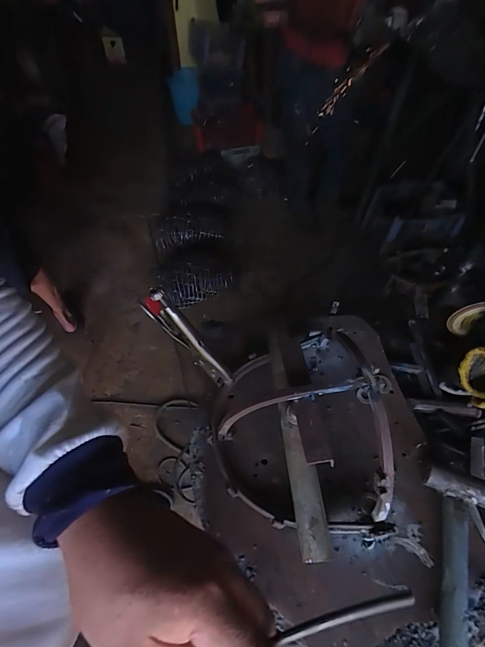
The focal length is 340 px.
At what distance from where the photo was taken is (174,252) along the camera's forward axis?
6.186 feet

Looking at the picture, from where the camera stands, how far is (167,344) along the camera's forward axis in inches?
58.95

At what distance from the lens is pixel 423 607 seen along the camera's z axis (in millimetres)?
349

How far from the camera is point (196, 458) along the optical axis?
44.3 cm

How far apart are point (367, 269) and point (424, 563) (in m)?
1.62

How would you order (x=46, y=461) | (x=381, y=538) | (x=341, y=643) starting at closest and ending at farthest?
(x=46, y=461) < (x=341, y=643) < (x=381, y=538)

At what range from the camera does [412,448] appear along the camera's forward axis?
443 millimetres

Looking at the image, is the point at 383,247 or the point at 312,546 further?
the point at 383,247

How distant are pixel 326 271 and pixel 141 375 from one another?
1089 millimetres

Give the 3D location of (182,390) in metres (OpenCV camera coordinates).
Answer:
(-0.242, 0.271, 1.385)

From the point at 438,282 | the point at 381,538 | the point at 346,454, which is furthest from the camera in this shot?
the point at 438,282

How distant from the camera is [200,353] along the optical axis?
401 mm

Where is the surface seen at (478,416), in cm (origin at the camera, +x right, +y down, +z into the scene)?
(33.4, 13.2, 48.3)

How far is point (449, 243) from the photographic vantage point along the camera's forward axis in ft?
5.89

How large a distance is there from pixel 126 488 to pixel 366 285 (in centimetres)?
179.0

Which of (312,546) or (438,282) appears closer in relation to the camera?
(312,546)

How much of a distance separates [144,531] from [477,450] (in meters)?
0.44

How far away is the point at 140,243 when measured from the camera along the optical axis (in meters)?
1.88

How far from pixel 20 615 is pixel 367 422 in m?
0.40

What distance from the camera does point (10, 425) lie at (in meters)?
0.22

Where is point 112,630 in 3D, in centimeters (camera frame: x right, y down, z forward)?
(-6.5, 15.3, 17.0)

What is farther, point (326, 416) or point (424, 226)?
point (424, 226)

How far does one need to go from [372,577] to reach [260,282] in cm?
155.5
